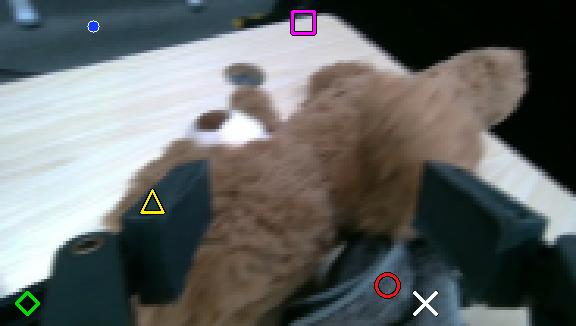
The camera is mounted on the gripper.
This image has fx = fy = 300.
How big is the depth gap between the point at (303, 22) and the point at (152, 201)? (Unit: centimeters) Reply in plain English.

Taking the point at (152, 201) as the reference, the point at (303, 22) is farther away by 41.6 cm.

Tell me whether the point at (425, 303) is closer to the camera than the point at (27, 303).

No

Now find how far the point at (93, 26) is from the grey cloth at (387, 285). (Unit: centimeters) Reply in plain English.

From the grey cloth at (387, 285) to the point at (93, 26) it is 165.8 cm.

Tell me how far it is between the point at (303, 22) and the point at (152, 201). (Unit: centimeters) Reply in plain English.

The real-world distance between the point at (303, 22) and the point at (152, 201) is approximately 48.5 cm.

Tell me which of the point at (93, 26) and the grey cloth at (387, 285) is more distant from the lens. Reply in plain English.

Between the point at (93, 26) and the grey cloth at (387, 285), the object deeper in the scene is the point at (93, 26).

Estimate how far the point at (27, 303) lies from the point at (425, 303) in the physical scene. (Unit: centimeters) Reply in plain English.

Straight-line distance, the point at (425, 303) to the point at (27, 303): 13.8 cm.

